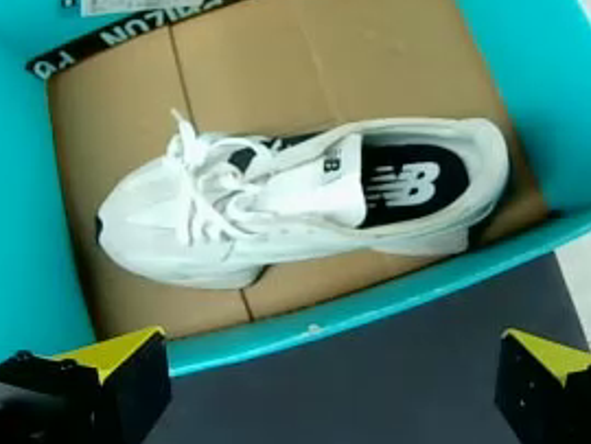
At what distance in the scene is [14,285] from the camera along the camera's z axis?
0.919 feet

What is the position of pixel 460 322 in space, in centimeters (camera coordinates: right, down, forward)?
(12.7, 8.1, 34.1)

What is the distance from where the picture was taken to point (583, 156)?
0.850 ft

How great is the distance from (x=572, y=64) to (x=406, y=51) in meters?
0.157

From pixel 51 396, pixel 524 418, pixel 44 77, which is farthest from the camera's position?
pixel 44 77

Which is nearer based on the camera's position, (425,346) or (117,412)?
(117,412)

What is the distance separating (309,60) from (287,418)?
0.296m

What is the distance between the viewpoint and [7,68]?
330 mm

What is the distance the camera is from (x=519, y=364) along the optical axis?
0.323ft

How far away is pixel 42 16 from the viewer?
0.311 meters

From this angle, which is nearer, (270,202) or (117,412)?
(117,412)

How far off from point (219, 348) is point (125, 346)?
146 millimetres

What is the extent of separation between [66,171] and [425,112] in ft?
1.047

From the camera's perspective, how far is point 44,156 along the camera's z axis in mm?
369

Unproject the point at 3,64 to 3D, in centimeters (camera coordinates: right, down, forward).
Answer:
(-25.5, -12.6, 32.5)

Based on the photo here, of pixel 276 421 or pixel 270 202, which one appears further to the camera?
pixel 276 421

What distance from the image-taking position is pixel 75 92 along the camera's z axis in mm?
393

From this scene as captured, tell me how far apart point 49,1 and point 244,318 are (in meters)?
0.293

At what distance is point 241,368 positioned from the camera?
35.8 cm

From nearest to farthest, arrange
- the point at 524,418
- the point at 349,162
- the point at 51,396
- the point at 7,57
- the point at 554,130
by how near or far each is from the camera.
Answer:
the point at 51,396
the point at 524,418
the point at 349,162
the point at 554,130
the point at 7,57

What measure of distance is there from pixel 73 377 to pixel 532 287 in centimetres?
34.7

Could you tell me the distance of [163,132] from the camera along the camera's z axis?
1.248 ft

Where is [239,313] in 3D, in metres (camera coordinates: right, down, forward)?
(-0.044, 0.072, 0.355)
